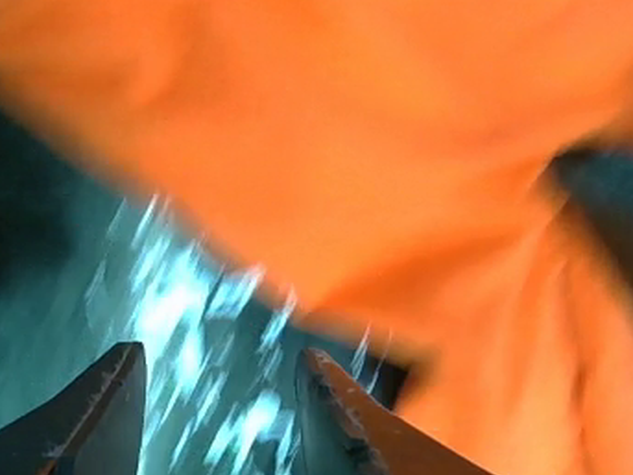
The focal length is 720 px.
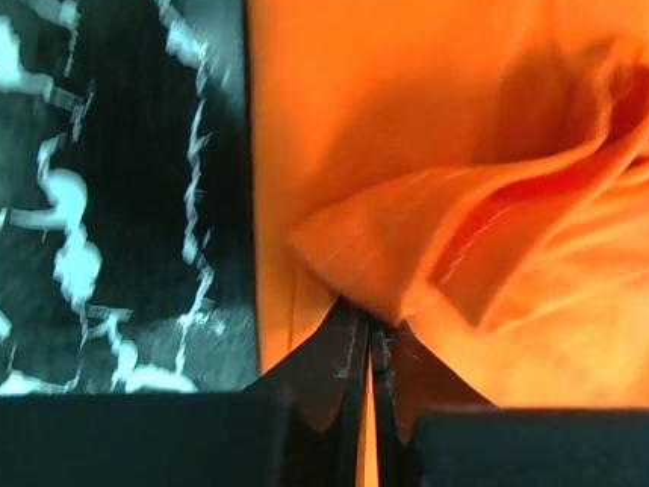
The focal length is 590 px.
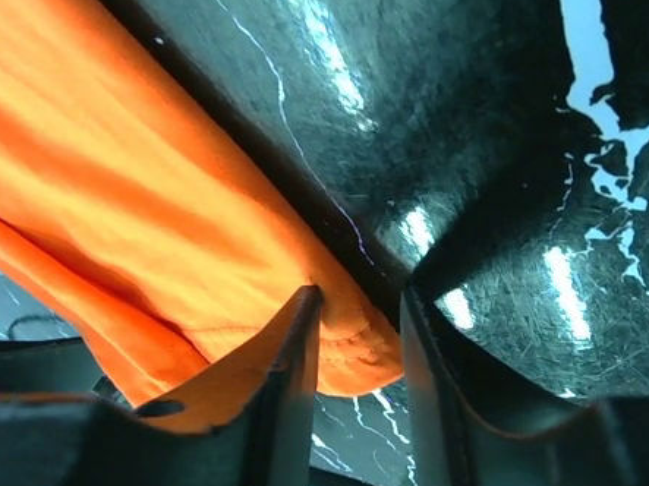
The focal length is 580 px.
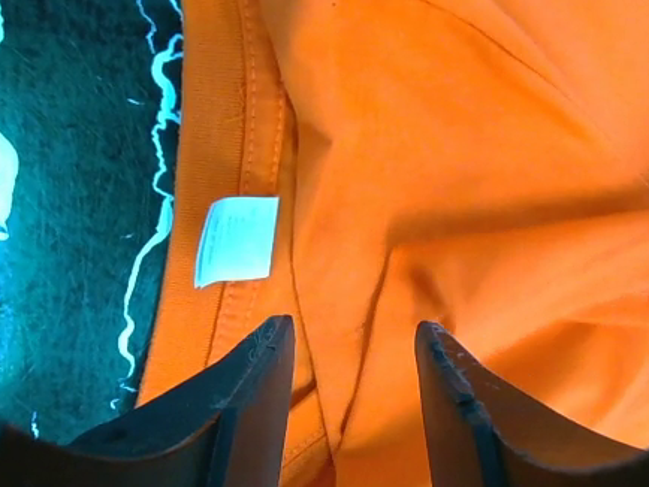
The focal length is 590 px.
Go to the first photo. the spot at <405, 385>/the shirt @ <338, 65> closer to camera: shirt @ <338, 65>
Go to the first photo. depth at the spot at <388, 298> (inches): 9.3
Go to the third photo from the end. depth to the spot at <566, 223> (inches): 5.3
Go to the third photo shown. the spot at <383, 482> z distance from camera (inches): 11.3
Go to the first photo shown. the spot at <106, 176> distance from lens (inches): 6.6
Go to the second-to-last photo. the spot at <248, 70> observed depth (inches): 4.5
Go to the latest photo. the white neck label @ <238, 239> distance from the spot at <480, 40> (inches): 3.6
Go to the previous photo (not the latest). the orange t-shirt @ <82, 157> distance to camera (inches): 6.3
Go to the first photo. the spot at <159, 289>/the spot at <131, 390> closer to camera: spot at <131, 390>
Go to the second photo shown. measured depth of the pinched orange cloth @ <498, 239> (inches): 5.3
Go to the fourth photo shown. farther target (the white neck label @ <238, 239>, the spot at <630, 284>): spot at <630, 284>
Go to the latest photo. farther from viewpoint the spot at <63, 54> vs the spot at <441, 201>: spot at <441, 201>
